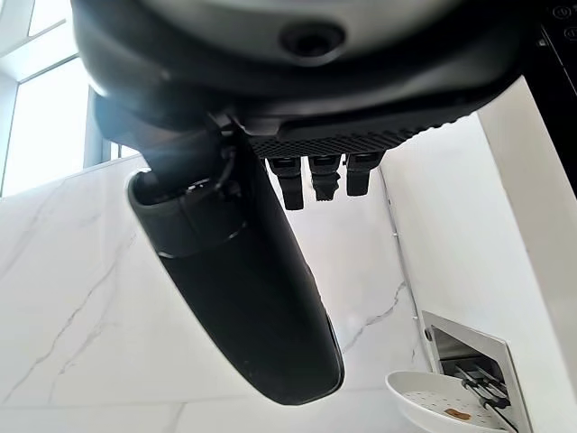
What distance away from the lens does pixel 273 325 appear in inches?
2.65

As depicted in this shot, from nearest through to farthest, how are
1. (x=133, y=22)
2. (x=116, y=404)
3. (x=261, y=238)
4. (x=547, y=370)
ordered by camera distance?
(x=133, y=22) < (x=261, y=238) < (x=547, y=370) < (x=116, y=404)

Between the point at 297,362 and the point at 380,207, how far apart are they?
0.644 m

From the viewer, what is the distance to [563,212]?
173 millimetres

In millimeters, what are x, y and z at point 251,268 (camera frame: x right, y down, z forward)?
(-8, 10, 62)

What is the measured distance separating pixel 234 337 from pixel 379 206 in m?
0.654

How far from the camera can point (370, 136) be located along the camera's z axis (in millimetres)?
67

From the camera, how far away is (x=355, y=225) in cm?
67.7

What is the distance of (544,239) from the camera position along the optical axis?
0.570ft

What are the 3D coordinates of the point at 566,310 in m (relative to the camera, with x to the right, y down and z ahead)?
(0.173, 0.051, 0.163)

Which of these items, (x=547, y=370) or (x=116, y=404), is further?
(x=116, y=404)

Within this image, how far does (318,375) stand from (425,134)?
0.332m

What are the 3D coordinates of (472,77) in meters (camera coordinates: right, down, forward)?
(0.033, -0.027, 0.048)

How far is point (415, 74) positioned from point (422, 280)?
1.614ft

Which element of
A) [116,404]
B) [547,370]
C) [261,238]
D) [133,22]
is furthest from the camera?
[116,404]

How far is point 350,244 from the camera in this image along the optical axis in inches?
26.37

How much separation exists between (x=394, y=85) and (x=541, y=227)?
0.197 metres

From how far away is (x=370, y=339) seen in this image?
0.606 m

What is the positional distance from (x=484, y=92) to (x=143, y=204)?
0.070 m

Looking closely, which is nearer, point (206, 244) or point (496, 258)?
point (206, 244)

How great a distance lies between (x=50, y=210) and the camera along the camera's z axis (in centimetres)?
99.5

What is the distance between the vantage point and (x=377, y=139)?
0.070 m

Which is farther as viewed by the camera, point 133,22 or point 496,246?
point 496,246
